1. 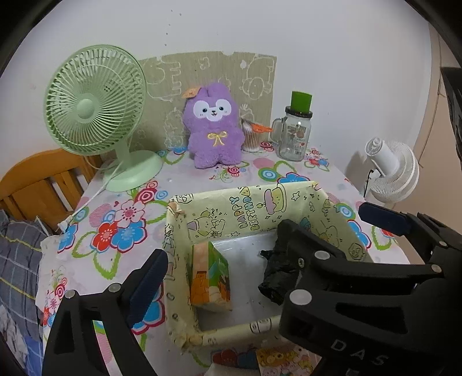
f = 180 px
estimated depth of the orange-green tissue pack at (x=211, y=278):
16 cm
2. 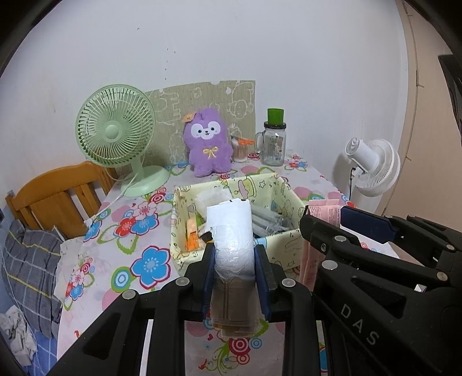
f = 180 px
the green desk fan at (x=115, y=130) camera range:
31 cm
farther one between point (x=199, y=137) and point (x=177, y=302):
Point (x=199, y=137)
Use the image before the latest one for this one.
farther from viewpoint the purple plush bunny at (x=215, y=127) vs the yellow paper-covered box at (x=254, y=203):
The purple plush bunny
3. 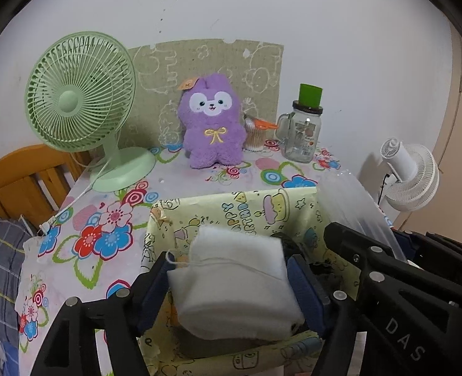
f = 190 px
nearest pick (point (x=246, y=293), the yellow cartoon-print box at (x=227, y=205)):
Point (x=246, y=293)
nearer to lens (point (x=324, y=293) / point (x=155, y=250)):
Point (x=324, y=293)
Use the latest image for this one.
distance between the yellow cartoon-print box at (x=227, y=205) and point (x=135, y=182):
26 cm
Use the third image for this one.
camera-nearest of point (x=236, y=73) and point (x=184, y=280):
Point (x=184, y=280)
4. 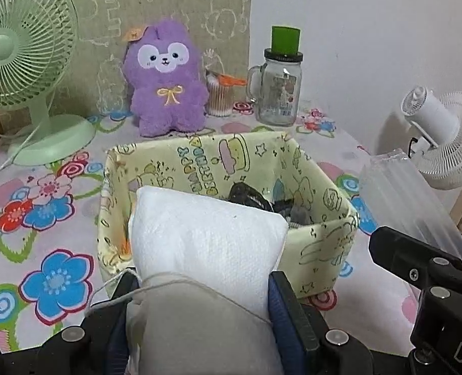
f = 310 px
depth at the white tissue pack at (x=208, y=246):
11 cm
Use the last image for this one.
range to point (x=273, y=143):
34 cm
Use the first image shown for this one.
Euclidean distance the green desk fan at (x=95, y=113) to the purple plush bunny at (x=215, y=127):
26 cm
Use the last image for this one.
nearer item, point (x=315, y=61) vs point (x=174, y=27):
Point (x=174, y=27)
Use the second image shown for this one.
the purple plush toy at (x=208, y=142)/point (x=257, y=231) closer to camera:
Point (x=257, y=231)
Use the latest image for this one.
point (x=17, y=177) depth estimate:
40 cm
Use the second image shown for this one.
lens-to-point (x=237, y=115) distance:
57 cm
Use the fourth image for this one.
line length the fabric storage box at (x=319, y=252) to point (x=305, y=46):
56 cm
